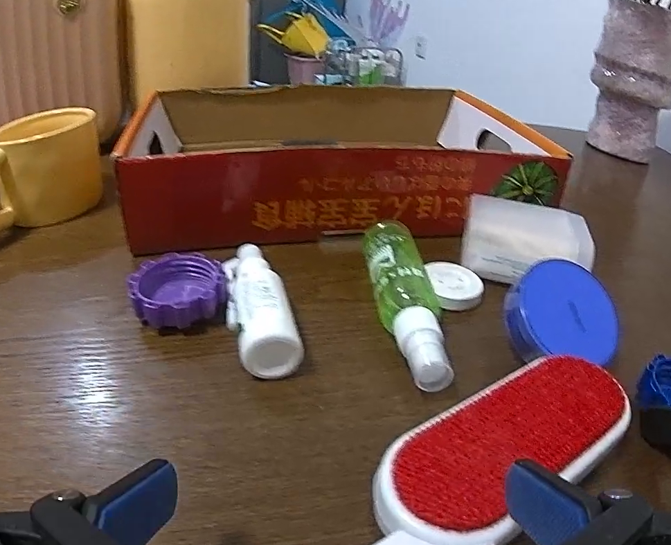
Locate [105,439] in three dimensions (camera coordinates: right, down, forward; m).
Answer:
(-0.102, 0.071, 0.203)

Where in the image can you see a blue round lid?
(563, 311)

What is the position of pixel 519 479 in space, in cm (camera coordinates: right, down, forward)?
(4.8, 5.3, 12.1)

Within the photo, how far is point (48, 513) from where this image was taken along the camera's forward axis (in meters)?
0.077

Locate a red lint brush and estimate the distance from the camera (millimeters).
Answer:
(504, 435), 180 millimeters

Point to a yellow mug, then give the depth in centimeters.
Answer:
(33,169), 34.7 centimeters

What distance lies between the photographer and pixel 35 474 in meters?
0.182

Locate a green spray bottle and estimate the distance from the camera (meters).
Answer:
(404, 297), 0.262 meters

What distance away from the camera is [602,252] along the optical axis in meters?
0.389

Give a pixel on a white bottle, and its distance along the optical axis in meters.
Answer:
[262,311], 0.242 meters

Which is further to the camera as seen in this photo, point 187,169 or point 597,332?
point 187,169

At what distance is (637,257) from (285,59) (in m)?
2.803

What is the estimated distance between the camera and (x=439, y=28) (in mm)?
1720

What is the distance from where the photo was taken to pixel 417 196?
1.162ft

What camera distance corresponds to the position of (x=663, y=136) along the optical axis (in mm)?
809

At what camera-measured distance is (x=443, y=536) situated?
0.484 feet

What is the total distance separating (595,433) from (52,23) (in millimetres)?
562

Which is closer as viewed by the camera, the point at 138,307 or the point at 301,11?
the point at 138,307

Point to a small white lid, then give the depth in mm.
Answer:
(455,284), 308 mm

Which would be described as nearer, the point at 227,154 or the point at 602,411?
the point at 602,411

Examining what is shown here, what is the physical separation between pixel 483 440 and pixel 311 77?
2.643m

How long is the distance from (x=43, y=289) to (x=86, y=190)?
0.121 meters

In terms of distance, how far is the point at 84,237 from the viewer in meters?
0.360
